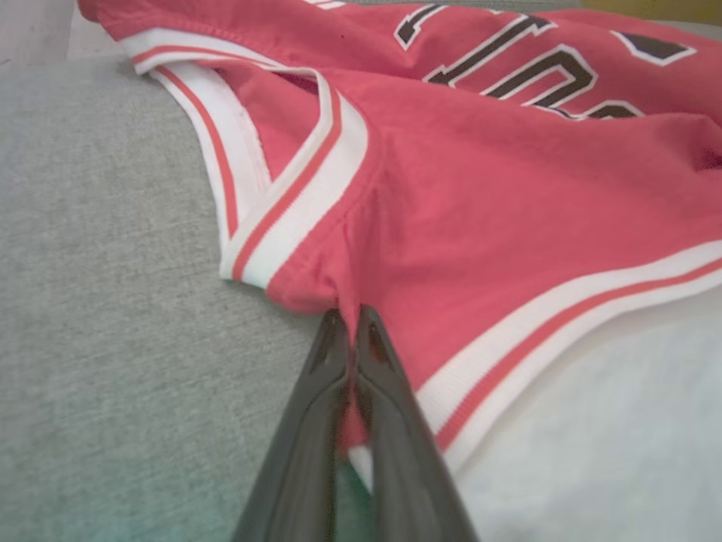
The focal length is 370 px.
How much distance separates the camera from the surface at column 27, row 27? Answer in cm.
96.0 cm, roughly.
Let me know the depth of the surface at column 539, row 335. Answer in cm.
Around 10.2 cm.
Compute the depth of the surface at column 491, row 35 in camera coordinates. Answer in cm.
Its depth is about 17.0 cm.
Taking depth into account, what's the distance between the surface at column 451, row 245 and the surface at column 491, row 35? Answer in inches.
Close to 4.5 in.
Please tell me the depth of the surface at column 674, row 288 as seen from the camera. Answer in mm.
Its depth is about 114 mm.
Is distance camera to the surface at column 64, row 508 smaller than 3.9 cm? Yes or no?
no
